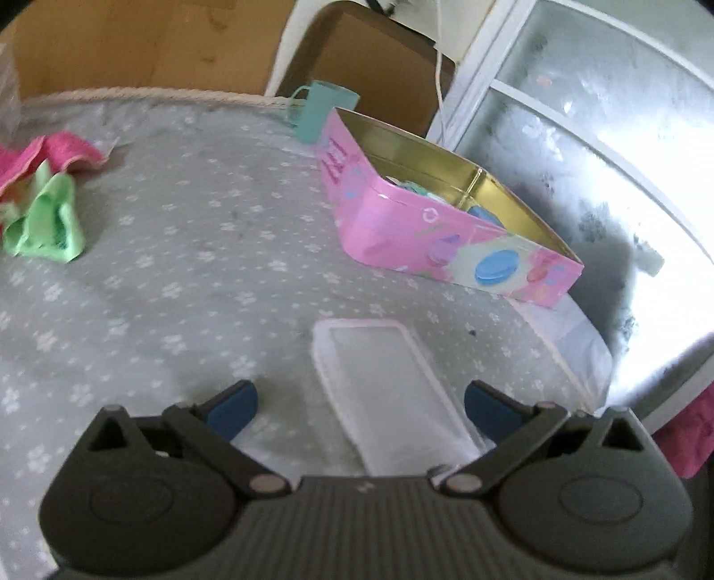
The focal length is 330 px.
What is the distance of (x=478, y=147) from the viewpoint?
604 mm

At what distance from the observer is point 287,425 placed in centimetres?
14.0

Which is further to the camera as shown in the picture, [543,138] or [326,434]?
[543,138]

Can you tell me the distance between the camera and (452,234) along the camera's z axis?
0.25 m

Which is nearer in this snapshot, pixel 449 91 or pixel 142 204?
pixel 142 204

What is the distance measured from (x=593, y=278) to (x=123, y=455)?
0.63 meters

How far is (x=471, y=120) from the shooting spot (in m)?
0.59

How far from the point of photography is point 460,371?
216 mm

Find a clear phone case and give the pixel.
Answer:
(392,396)

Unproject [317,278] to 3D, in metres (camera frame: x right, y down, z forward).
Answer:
(-0.033, -0.018, 0.222)

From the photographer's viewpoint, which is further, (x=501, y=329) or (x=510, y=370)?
(x=501, y=329)

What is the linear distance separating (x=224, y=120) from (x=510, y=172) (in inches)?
20.28

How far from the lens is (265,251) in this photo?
220mm

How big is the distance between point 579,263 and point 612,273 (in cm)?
22.8

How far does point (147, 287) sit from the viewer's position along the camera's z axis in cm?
15.5

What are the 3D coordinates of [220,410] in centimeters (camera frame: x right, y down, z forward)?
(-4.9, 3.5, 10.1)

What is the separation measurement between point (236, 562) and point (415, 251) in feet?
0.80

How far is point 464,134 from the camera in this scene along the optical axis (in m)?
0.62
